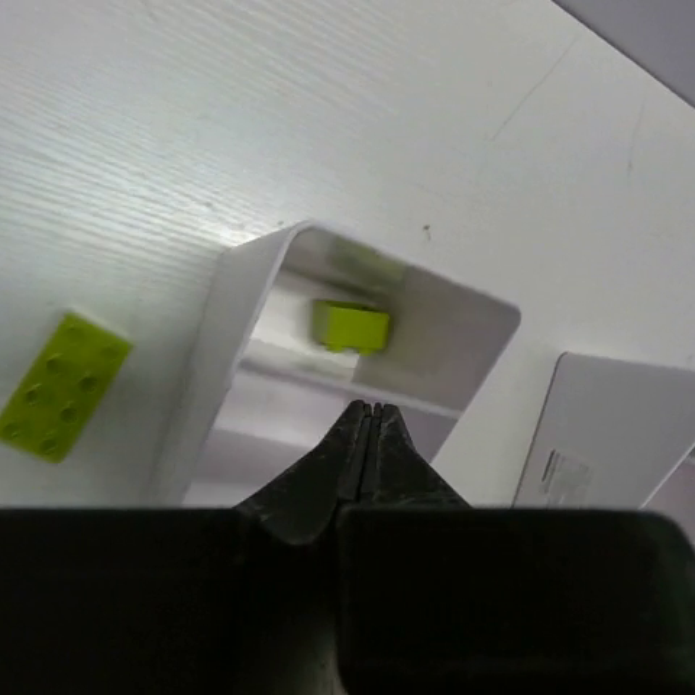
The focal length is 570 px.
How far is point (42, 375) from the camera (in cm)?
24.8
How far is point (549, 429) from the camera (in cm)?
39.0
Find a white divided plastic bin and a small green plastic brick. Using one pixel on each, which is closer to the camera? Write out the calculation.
White divided plastic bin: at (687, 445), depth ≈ 29.5 cm
Small green plastic brick: at (47, 413), depth ≈ 25.2 cm
Depths: 25.2 < 29.5
Closer to the camera: small green plastic brick
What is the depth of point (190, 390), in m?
0.255
